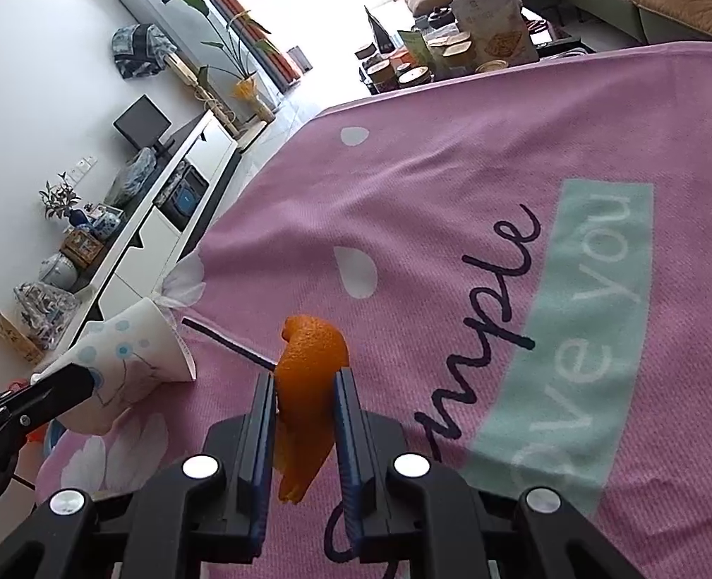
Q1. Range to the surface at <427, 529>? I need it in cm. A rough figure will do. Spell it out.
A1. six centimetres

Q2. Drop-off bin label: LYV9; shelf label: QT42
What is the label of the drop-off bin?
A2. LYV9

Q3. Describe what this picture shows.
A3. A black two-jaw gripper holds a piece of orange peel above a pink patterned cloth, with a paper cup lying on its side at the left and a room with a white cabinet behind.

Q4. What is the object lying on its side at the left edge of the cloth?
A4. A white patterned paper cup

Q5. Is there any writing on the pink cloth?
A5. Yes, there is writing on the pink cloth.

